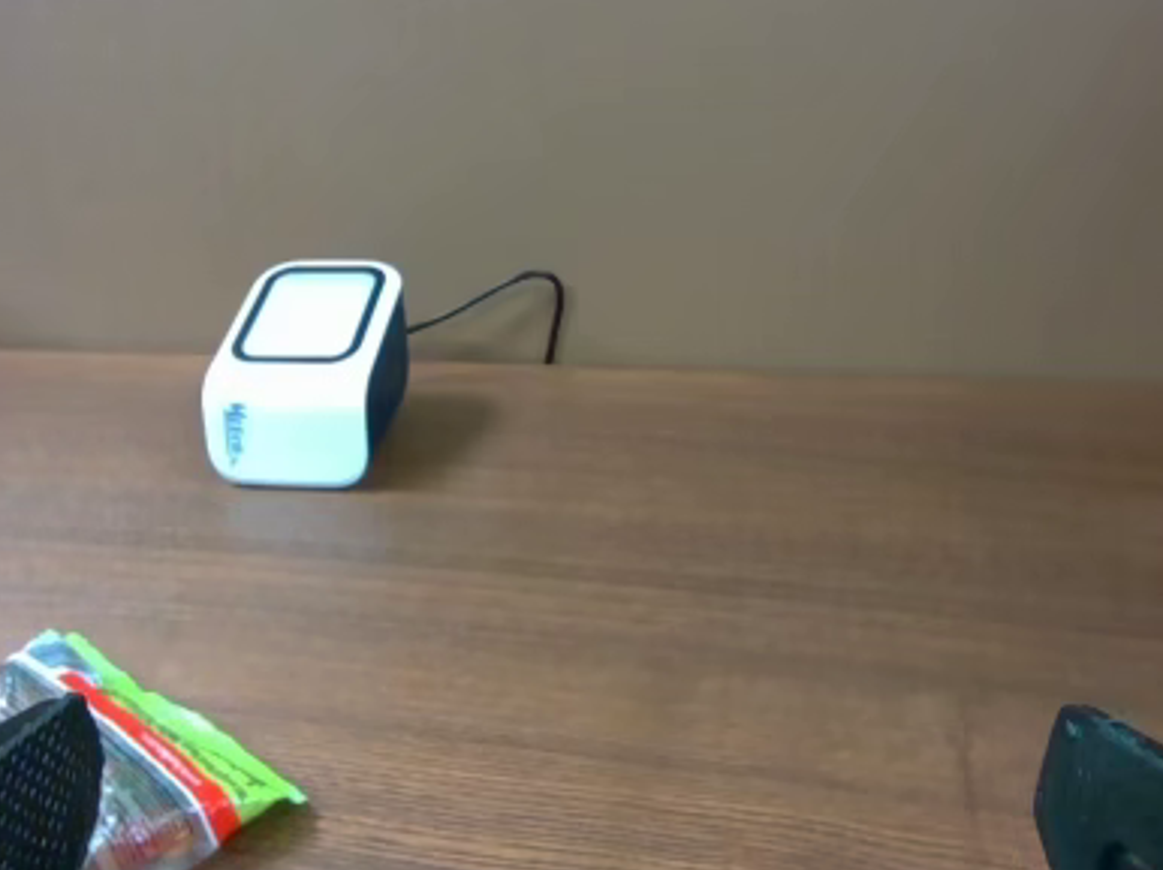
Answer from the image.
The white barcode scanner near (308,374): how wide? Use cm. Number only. 10.2
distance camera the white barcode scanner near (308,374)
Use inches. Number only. 19.6
